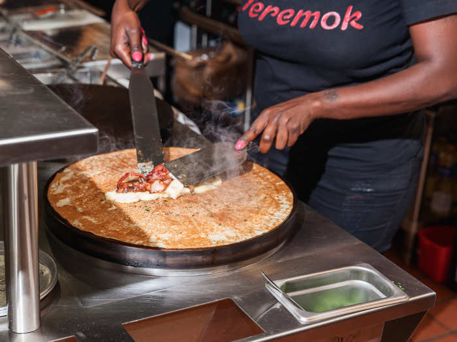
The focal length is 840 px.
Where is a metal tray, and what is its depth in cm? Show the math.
Position in the image: (337, 293)
Endpoints: (275, 297), (403, 292)
Span in pixels = √((403 - 275)² + (297 - 292)²) = 128 px
Physical span ≈ 18.4 cm
Distance = focal length · physical span / span in pixels = 840 · 18.4 / 128 = 120.7 cm
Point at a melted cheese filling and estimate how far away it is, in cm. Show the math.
Position in the image: (167, 193)
Endpoints: (107, 199), (220, 183)
Span in pixels = √((220 - 107)² + (199 - 183)²) = 114 px
Physical span ≈ 18.3 cm
Distance = focal length · physical span / span in pixels = 840 · 18.3 / 114 = 134.8 cm
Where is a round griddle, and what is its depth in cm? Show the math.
Position in the image: (166, 254)
Endpoints: (53, 234), (280, 244)
Span in pixels = √((280 - 53)² + (244 - 234)²) = 227 px
Physical span ≈ 32.3 cm
Distance = focal length · physical span / span in pixels = 840 · 32.3 / 227 = 119.5 cm
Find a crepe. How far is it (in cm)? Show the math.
Position in the image: (169, 215)
Endpoints: (47, 198), (288, 212)
Span in pixels = √((288 - 47)² + (212 - 198)²) = 241 px
Physical span ≈ 37.8 cm
Distance = focal length · physical span / span in pixels = 840 · 37.8 / 241 = 131.8 cm
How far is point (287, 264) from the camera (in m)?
1.247
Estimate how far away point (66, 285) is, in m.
1.173
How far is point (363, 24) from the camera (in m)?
1.447
